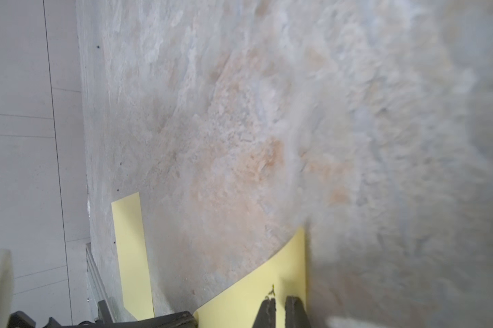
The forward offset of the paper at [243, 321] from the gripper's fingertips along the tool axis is 19 millimetres.
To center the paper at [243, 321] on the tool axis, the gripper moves 21 millimetres left and 37 millimetres down.
